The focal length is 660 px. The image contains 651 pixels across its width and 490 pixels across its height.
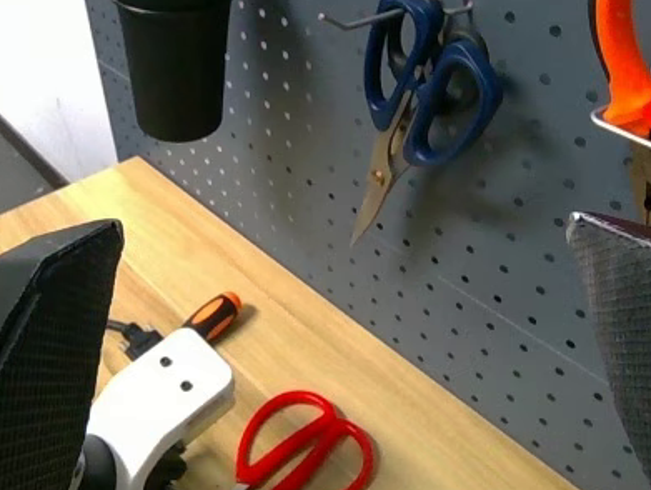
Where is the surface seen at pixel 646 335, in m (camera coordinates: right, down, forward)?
(0.041, 0.011, 0.087)

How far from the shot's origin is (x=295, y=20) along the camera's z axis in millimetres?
420

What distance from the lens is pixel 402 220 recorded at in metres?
0.448

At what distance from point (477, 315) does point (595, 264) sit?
1.142ft

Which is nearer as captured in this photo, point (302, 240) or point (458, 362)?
point (458, 362)

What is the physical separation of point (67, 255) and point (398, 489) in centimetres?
39.5

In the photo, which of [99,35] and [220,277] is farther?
[99,35]

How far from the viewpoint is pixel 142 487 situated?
325 mm

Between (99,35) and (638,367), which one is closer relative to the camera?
(638,367)

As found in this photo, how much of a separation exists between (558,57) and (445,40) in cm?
5.6

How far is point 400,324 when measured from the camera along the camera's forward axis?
51.0 cm

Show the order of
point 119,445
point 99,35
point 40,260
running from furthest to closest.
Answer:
point 99,35 > point 119,445 > point 40,260

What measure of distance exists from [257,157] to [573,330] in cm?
28.9

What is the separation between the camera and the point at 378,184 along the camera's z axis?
0.403 metres

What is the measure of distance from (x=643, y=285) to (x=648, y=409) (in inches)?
0.62

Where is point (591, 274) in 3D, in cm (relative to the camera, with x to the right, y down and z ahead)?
(4.0, 0.4, 10.2)

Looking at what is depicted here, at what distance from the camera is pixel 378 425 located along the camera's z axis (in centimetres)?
47.3

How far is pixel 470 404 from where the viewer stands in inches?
19.09

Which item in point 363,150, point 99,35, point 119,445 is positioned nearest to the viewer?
point 119,445

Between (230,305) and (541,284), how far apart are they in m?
0.258

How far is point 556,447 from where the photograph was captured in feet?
1.445

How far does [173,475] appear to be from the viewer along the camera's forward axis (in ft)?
1.153

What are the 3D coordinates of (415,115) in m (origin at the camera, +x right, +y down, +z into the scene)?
(0.047, -0.068, 0.342)
